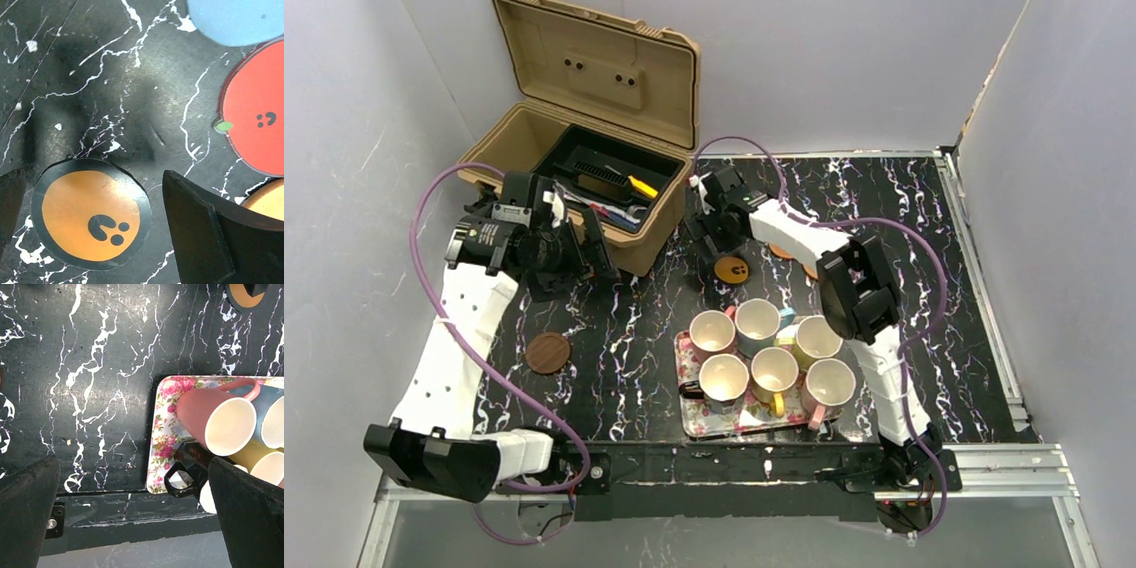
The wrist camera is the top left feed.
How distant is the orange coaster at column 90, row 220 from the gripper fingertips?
4.8 centimetres
